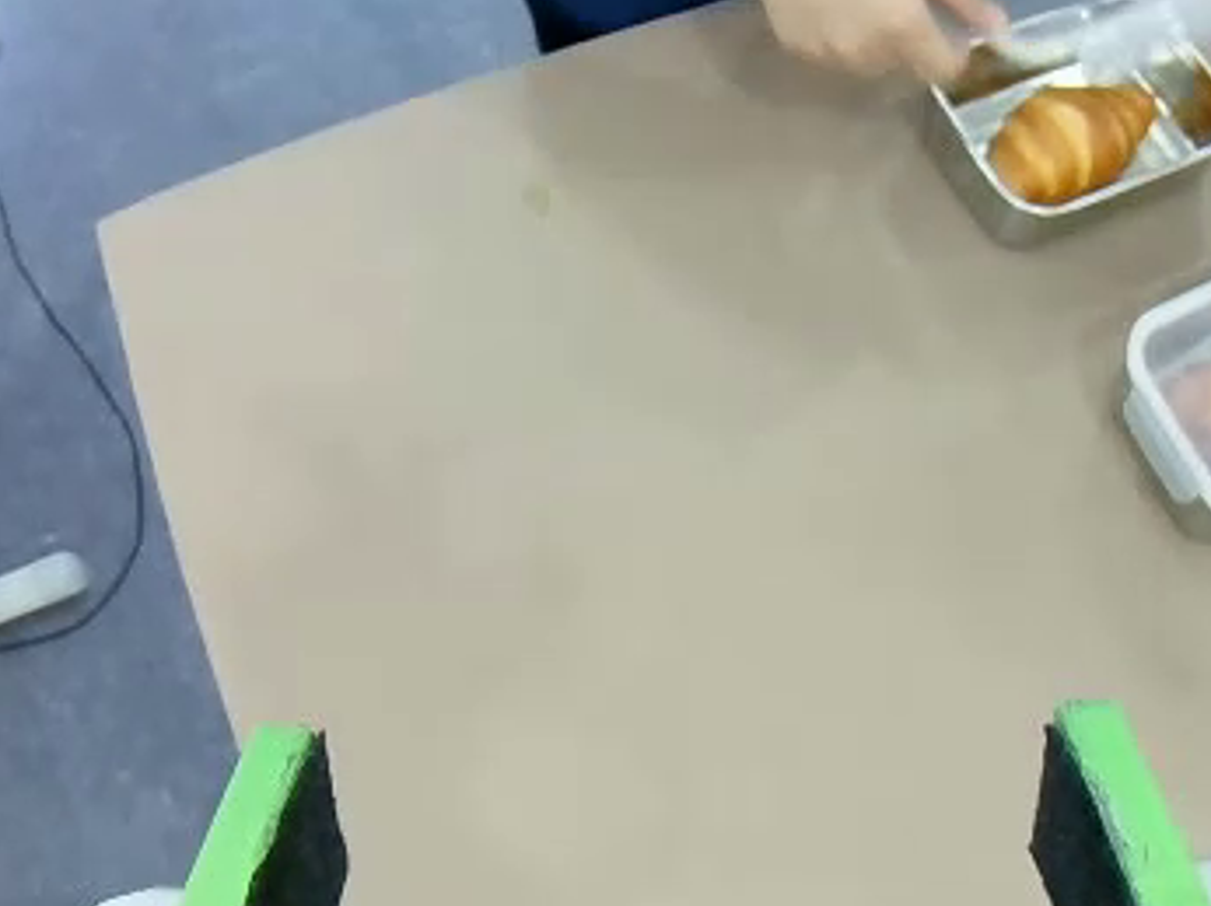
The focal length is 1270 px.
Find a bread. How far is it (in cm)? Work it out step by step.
Location: (1065, 141)
Opposite edges: (1032, 94), (1114, 176)
Apparent size = sqrt((1114 - 1032)**2 + (176 - 94)**2) = 116 px
Real size ~ 6.9 cm
Depth = focal length * real size / apparent size = 1270 * 6.9 / 116 = 75.5 cm
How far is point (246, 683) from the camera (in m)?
0.615
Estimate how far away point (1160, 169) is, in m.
0.713
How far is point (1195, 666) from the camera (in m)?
0.638
